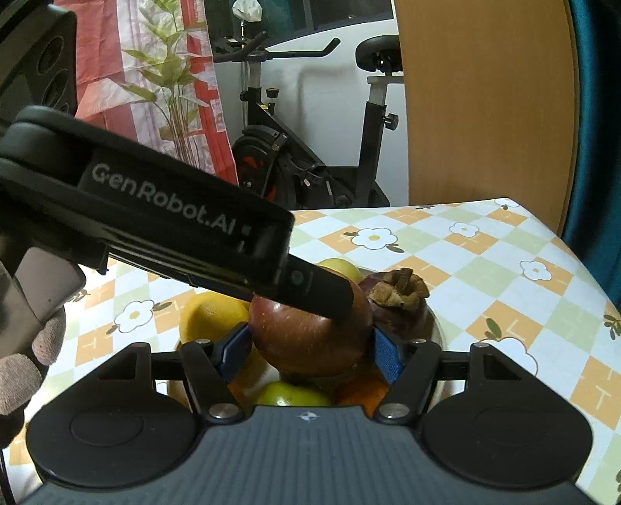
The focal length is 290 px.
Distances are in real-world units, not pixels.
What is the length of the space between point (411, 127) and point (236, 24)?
4.907 feet

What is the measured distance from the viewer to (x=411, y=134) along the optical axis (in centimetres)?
47.5

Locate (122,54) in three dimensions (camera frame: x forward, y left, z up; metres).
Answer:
(0.674, 0.658, 0.712)

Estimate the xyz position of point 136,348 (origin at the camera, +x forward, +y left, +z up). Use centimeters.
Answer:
(7.8, 5.5, -2.9)

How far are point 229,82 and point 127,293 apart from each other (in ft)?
4.57

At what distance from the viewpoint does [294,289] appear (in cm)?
9.6

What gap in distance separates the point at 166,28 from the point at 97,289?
40.70 inches

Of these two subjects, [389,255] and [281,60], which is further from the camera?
[281,60]

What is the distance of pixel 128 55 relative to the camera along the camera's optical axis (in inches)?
27.29

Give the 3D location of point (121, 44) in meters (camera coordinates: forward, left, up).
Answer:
(0.652, 0.663, 0.752)

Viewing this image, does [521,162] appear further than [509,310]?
Yes

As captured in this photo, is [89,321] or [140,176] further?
[89,321]

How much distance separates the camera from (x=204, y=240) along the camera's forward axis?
0.202 ft

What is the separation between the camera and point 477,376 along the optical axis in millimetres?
65

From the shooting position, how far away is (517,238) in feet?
0.99

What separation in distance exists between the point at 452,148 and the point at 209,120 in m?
0.97

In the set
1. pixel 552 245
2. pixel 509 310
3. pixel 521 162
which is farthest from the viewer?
pixel 521 162

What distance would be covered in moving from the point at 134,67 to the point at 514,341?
1.22 m

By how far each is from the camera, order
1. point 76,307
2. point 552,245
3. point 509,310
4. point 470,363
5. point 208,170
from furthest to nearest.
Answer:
point 208,170, point 76,307, point 552,245, point 509,310, point 470,363

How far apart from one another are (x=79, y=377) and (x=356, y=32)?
1.32m

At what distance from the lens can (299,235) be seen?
38.6 cm

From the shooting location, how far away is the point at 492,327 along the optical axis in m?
0.20

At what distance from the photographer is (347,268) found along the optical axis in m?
0.23
